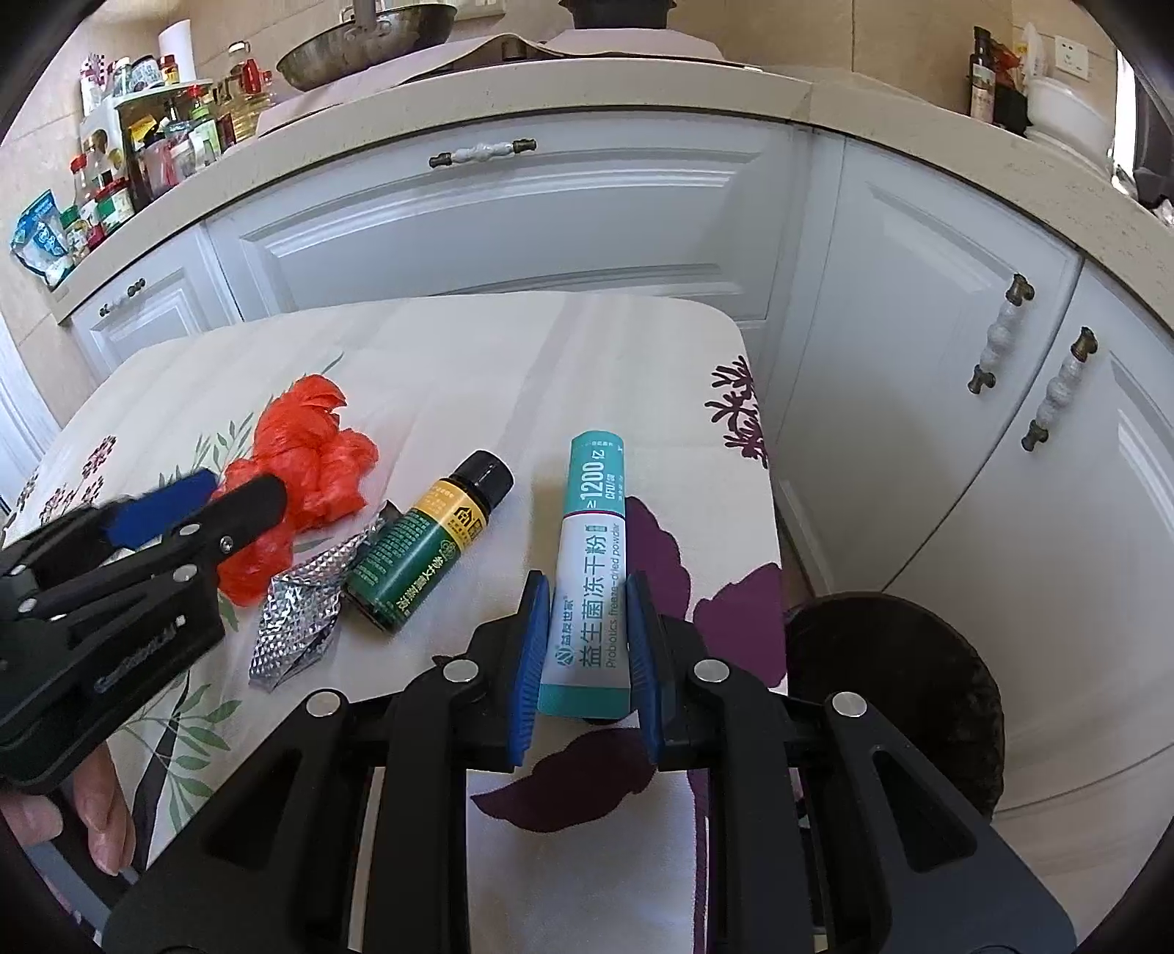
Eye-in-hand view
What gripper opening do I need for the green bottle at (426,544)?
2.3 cm
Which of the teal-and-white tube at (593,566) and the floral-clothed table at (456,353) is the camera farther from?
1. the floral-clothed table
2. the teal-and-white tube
1
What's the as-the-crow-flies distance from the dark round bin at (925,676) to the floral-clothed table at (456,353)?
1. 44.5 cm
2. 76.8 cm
1
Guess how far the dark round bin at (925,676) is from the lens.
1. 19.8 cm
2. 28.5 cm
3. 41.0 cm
2
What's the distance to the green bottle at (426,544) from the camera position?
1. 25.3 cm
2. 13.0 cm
2
